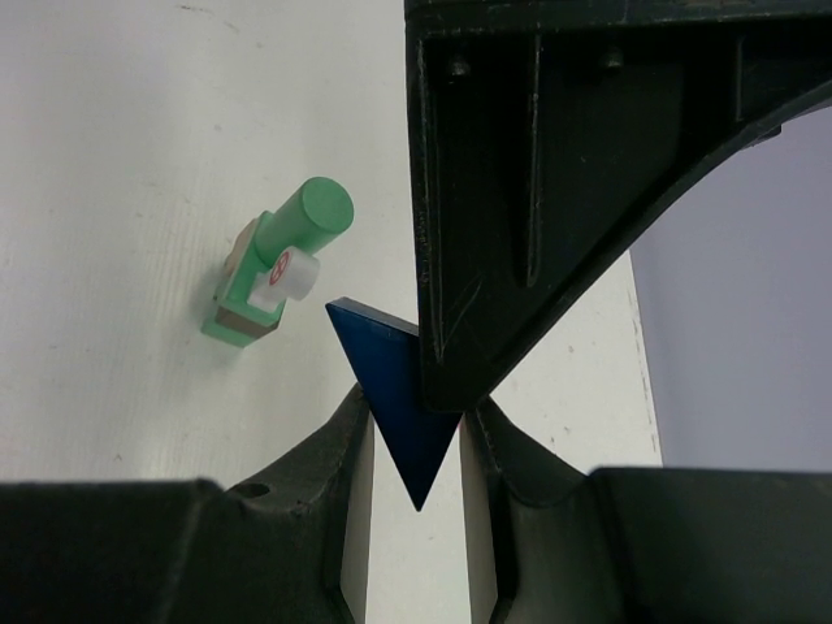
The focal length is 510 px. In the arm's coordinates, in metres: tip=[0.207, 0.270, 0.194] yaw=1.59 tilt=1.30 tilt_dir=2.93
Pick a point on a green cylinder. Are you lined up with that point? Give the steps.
Green cylinder: at (316, 213)
Where the gripper would land if lowered straight down: (202, 440)
Error right in the picture ~ 0.001 m
Error up in the picture ~ 0.093 m
Picture right, in the arm's axes = (cos(yaw), sin(yaw)) = (cos(1.59), sin(1.59)) = (-0.019, 1.000)
Picture up, in the arm's axes = (-sin(yaw), cos(yaw)) = (-1.000, -0.019)
Move = error right * picture right + error up * picture up = 0.001 * (-0.019, 1.000) + 0.093 * (-1.000, -0.019) = (-0.093, -0.001) m
Goal = tip + move = (0.207, 0.270) + (-0.093, -0.001) = (0.114, 0.269) m
Length of the move = sqrt((-0.093)**2 + (-0.001)**2) = 0.093 m
Lined up (within 0.02 m)? 0.093 >= 0.02, so no
